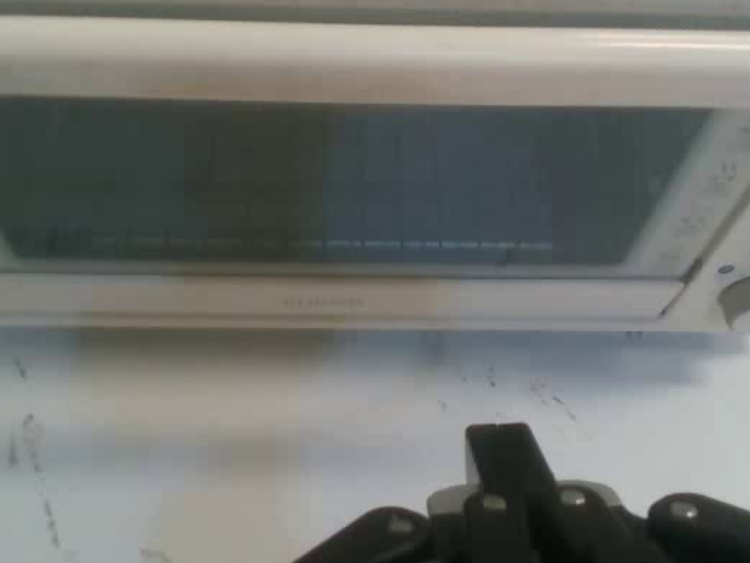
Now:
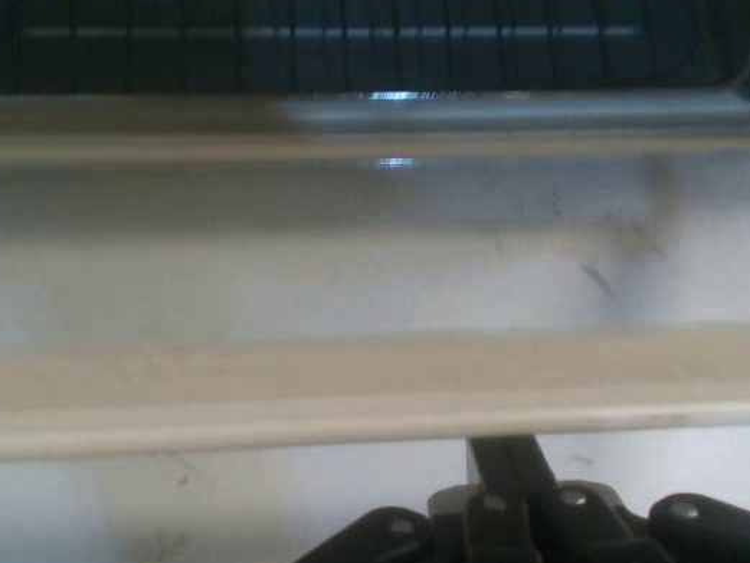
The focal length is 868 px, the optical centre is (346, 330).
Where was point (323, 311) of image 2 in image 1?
[300, 455]
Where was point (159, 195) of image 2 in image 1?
[180, 361]
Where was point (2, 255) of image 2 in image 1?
[56, 404]
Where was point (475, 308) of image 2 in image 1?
[423, 457]
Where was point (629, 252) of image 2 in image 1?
[550, 418]
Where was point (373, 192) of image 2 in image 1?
[346, 363]
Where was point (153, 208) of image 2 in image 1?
[174, 371]
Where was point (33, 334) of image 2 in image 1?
[73, 466]
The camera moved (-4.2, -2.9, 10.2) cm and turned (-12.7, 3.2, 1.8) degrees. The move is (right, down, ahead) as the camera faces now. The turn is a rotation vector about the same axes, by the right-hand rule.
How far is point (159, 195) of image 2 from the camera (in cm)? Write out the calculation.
In image 1: (180, 361)
Lens distortion: small
Corrected for the turn = (180, 361) rotated by (12.7, -3.2, -1.8) degrees = (124, 172)
Shift in x = 124 - 159 = -35 px
Pixels from centre = 124 - 346 = -222 px
Depth = (focal length * move right - pixels from centre * move ahead) / shift = (868 * (-4.2) - (-222) * 10.2) / (-35) = (-3645.6 - (-2264.4)) / (-35) = -1381.2 / (-35) = 39.5 cm
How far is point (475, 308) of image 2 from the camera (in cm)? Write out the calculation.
In image 1: (423, 457)
Lens distortion: small
Corrected for the turn = (423, 457) rotated by (12.7, -3.2, -1.8) degrees = (375, 262)
Shift in x = 375 - 475 = -100 px
Pixels from centre = 375 - 346 = 29 px
Depth = (focal length * move right - pixels from centre * move ahead) / shift = (868 * (-4.2) - 29 * 10.2) / (-100) = (-3645.6 - 295.8) / (-100) = -3941.4 / (-100) = 39.4 cm
